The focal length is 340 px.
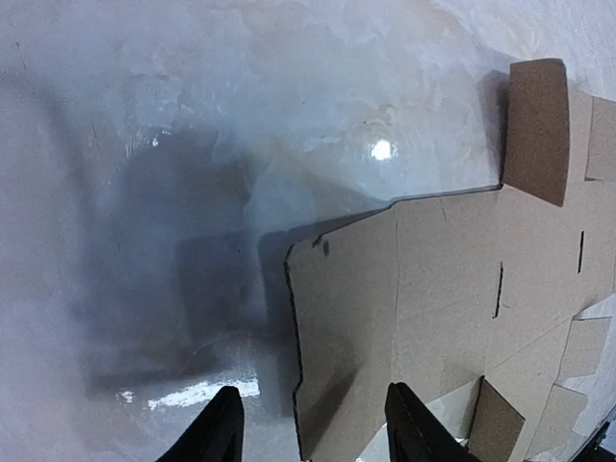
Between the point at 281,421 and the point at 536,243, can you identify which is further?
the point at 536,243

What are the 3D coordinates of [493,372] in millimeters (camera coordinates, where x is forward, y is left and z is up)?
(165, -106, -81)

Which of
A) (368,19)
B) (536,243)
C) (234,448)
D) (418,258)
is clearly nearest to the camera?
(234,448)

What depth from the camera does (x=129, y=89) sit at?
8.2cm

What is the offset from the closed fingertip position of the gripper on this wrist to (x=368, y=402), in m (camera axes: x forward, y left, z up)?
(0.030, -0.023, -0.019)

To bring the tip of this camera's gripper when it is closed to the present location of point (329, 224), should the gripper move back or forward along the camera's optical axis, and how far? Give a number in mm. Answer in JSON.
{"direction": "forward", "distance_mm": 18}

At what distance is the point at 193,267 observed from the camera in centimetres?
9.8

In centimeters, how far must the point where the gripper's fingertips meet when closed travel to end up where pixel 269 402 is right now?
2.9

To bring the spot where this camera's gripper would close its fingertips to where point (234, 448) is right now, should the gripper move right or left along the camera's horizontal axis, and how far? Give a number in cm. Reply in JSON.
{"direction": "left", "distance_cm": 2.2}

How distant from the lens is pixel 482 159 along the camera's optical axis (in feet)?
0.446

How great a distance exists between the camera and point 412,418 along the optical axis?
0.071m

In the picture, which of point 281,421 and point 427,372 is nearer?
point 281,421

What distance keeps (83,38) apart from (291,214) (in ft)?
0.282

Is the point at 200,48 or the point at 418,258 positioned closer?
the point at 200,48

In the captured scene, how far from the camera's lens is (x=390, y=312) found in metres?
0.126

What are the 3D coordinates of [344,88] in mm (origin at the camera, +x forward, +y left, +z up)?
(106, -12, 48)

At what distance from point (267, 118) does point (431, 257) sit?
8.3 cm

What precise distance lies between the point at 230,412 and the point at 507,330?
0.519 feet

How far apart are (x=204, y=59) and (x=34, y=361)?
111 mm

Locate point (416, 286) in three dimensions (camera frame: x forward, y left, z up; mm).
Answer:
(132, -43, -22)

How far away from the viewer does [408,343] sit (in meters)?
0.135

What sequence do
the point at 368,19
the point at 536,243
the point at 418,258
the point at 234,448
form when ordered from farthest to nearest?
1. the point at 536,243
2. the point at 418,258
3. the point at 368,19
4. the point at 234,448

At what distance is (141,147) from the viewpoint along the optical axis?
86 millimetres

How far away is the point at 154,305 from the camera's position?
0.095m

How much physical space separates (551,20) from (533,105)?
0.112 meters

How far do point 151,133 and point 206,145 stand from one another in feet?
0.055

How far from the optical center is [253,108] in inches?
3.80
